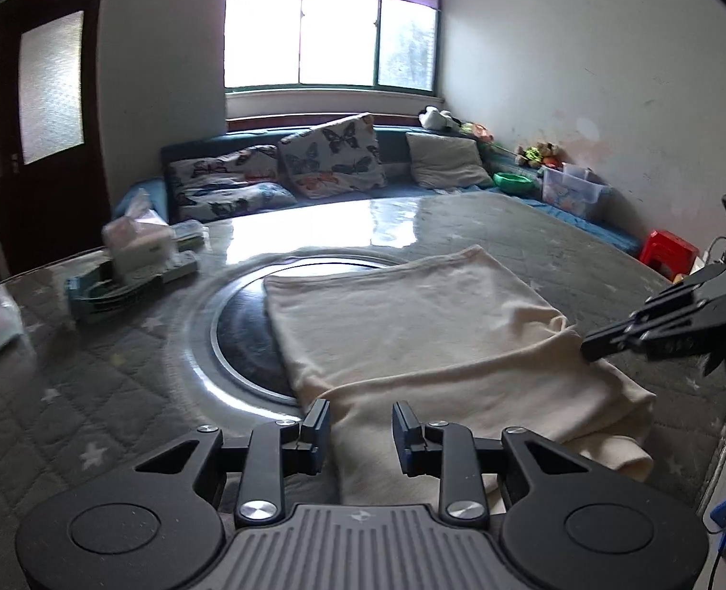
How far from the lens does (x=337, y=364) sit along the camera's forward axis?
273mm

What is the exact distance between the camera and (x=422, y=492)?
15.8 centimetres

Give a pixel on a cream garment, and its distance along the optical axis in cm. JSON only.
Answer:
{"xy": [408, 330], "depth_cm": 31.8}

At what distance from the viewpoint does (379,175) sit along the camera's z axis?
83.54 inches

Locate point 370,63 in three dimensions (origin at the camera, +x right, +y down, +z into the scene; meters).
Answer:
(0.064, -2.070, 2.680)

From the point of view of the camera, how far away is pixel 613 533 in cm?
4.1

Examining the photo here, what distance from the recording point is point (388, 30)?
2.570 m

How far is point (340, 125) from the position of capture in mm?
1956

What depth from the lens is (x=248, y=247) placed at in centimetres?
47.3

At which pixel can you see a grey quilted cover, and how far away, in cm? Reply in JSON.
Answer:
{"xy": [98, 407], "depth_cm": 20.9}

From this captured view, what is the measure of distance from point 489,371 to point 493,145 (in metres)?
2.830

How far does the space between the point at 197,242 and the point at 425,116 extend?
7.979ft

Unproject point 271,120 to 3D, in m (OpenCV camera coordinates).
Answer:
(-0.605, -1.182, 2.124)

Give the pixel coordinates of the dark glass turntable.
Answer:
(246, 340)

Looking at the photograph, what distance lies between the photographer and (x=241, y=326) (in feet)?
1.037

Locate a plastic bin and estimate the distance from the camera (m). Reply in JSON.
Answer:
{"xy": [571, 189], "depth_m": 1.883}

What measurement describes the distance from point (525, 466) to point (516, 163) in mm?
2693

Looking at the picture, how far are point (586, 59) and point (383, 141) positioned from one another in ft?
5.192

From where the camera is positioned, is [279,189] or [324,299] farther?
[279,189]

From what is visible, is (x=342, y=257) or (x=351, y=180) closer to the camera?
(x=342, y=257)

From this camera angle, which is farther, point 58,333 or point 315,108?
point 315,108

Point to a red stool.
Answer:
(669, 251)
